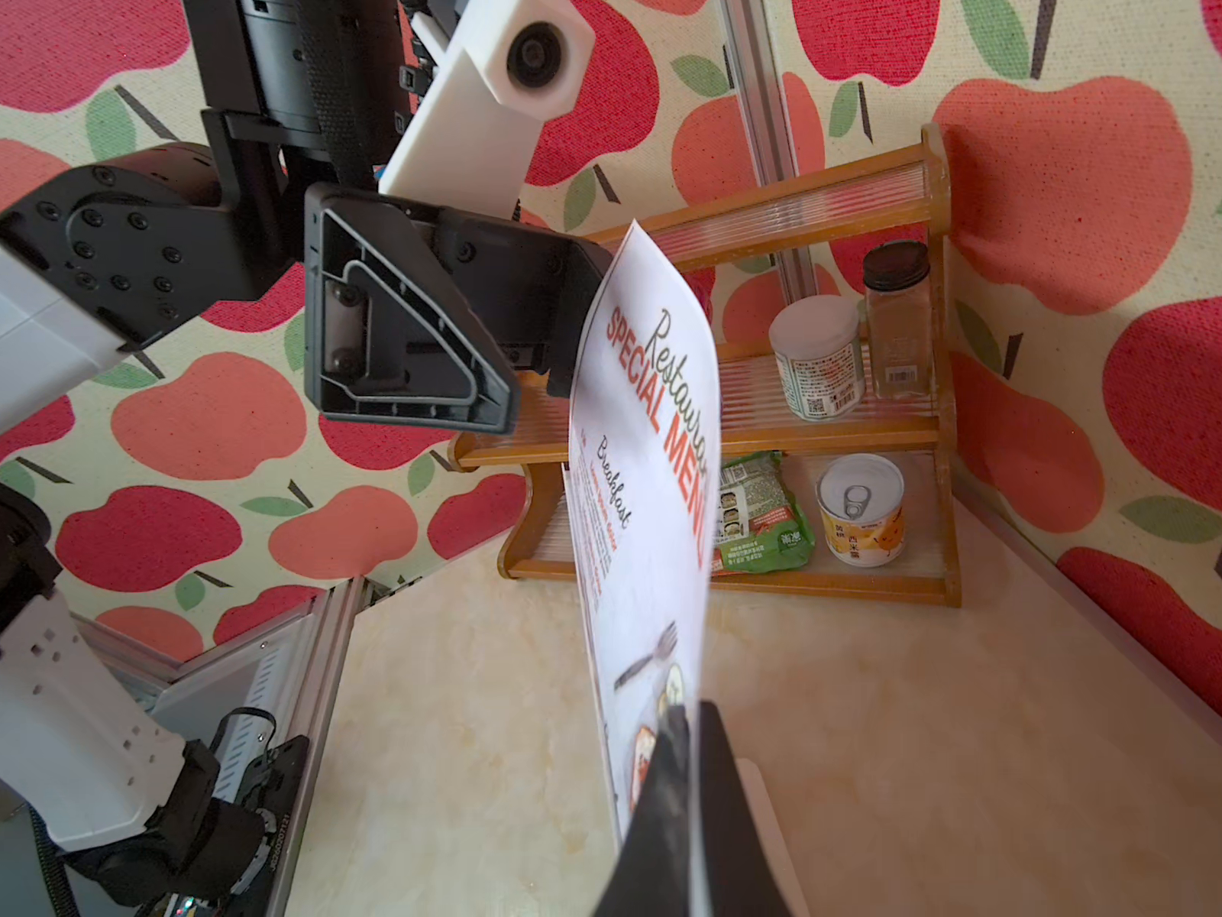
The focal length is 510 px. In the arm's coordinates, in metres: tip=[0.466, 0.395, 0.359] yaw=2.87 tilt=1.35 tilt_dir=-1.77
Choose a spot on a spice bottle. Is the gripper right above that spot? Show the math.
Spice bottle: at (896, 333)
Going straight down, the gripper lands at: (687, 735)
Offset right in the image ≈ 0.120 m
Offset up in the image ≈ 0.294 m
Image right, in the arm's axes = (cos(yaw), sin(yaw)) = (cos(2.87), sin(2.87)) = (-0.963, 0.268)
Image up, in the arm's axes = (-sin(yaw), cos(yaw)) = (-0.268, -0.963)
Move = offset right * image right + offset up * image up = 0.120 * (-0.963, 0.268) + 0.294 * (-0.268, -0.963) = (-0.194, -0.251) m
New position = tip + move = (0.466, 0.395) + (-0.194, -0.251) = (0.272, 0.144) m
Distance to move = sqrt((-0.194)^2 + (-0.251)^2) = 0.317 m
Lined up (within 0.02 m)? 0.317 >= 0.02, so no
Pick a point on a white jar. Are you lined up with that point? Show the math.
White jar: at (816, 358)
Going straight down, the gripper lands at: (687, 735)
Offset right in the image ≈ 0.062 m
Offset up in the image ≈ 0.289 m
Image right, in the arm's axes = (cos(yaw), sin(yaw)) = (cos(2.87), sin(2.87)) = (-0.963, 0.268)
Image up, in the arm's axes = (-sin(yaw), cos(yaw)) = (-0.268, -0.963)
Move = offset right * image right + offset up * image up = 0.062 * (-0.963, 0.268) + 0.289 * (-0.268, -0.963) = (-0.137, -0.262) m
New position = tip + move = (0.466, 0.395) + (-0.137, -0.262) = (0.329, 0.133) m
Distance to move = sqrt((-0.137)^2 + (-0.262)^2) = 0.296 m
Lined up (within 0.02 m)? 0.296 >= 0.02, so no
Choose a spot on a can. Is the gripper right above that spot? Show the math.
Can: at (860, 509)
Going straight down, the gripper lands at: (687, 735)
Offset right in the image ≈ 0.078 m
Offset up in the image ≈ 0.269 m
Image right, in the arm's axes = (cos(yaw), sin(yaw)) = (cos(2.87), sin(2.87)) = (-0.963, 0.268)
Image up, in the arm's axes = (-sin(yaw), cos(yaw)) = (-0.268, -0.963)
Move = offset right * image right + offset up * image up = 0.078 * (-0.963, 0.268) + 0.269 * (-0.268, -0.963) = (-0.147, -0.238) m
New position = tip + move = (0.466, 0.395) + (-0.147, -0.238) = (0.319, 0.157) m
Distance to move = sqrt((-0.147)^2 + (-0.238)^2) = 0.280 m
Lined up (within 0.02 m)? 0.280 >= 0.02, so no
